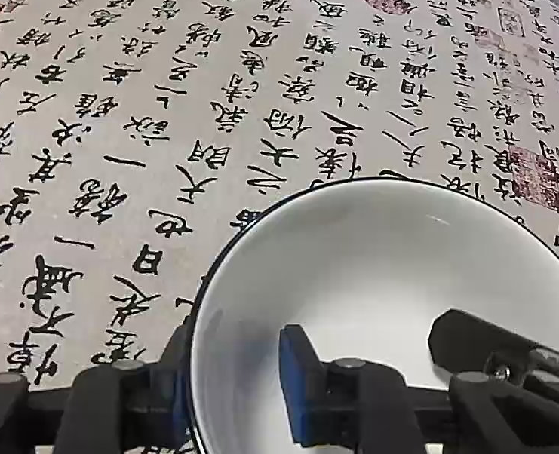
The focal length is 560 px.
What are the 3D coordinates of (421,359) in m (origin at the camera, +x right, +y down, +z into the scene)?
(0.045, 0.042, 0.172)

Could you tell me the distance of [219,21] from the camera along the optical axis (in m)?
0.365

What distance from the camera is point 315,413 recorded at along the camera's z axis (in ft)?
0.332

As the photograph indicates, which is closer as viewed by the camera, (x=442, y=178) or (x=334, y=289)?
(x=334, y=289)

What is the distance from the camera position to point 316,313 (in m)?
0.167

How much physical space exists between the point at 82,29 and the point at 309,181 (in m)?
0.179

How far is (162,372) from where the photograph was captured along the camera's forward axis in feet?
0.349

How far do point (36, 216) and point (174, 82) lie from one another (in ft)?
0.397

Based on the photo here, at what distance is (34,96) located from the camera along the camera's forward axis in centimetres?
28.6

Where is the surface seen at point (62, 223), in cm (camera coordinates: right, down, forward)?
(-9.7, -0.1, 24.2)

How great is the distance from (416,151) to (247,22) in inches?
5.78

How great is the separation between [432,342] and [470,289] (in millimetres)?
20

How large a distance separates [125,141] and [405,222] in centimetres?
16.9

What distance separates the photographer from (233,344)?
0.141 m

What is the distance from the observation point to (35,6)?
0.336 meters

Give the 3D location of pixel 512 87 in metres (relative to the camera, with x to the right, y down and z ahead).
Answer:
(0.181, -0.105, 0.400)

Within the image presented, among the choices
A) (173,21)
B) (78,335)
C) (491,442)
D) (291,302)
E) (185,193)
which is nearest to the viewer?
(491,442)

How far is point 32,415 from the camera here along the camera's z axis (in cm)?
9.0

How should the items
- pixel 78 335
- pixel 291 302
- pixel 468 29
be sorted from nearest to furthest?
1. pixel 291 302
2. pixel 78 335
3. pixel 468 29

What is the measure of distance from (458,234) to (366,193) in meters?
0.032

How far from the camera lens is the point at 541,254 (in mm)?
156

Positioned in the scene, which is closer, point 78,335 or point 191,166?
point 78,335

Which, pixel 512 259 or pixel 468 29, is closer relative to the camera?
pixel 512 259
